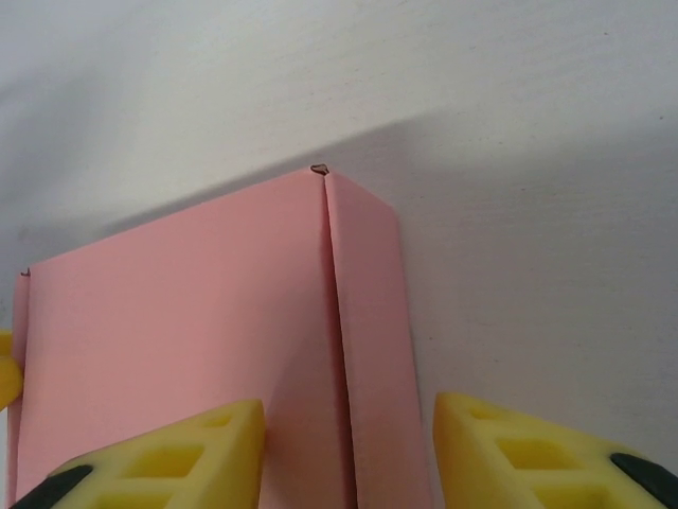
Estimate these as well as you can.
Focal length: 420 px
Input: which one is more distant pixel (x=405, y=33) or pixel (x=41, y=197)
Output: Pixel (x=41, y=197).
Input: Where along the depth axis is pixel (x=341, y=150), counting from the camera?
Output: 139 mm.
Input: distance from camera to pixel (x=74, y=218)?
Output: 221 mm.
